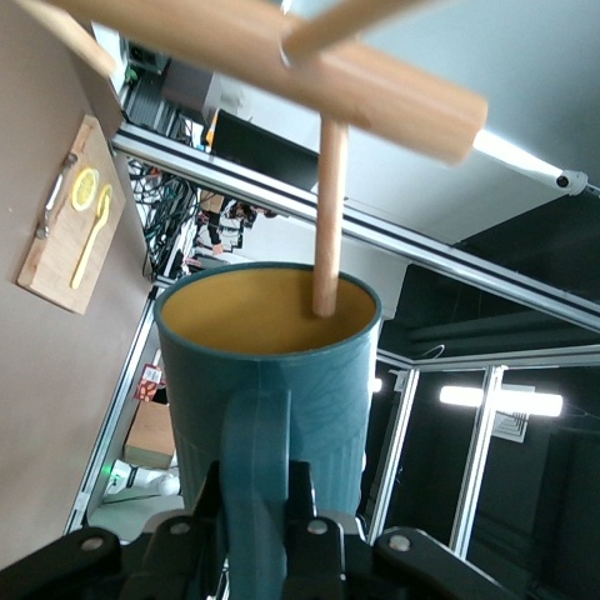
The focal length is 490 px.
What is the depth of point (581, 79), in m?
2.723
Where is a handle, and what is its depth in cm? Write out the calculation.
Pixel: (254, 459)
Endpoints: (223, 494), (287, 495)
Size in the image = √((287 - 223)² + (495 - 494)²) = 64 px
True size ≈ 1.7 cm
Distance from the camera = focal length × true size / size in the image = 490 × 1.7 / 64 = 13.0 cm
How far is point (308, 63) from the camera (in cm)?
13.9
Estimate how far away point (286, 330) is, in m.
0.212
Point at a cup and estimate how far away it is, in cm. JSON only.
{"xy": [268, 378], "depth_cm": 14.2}
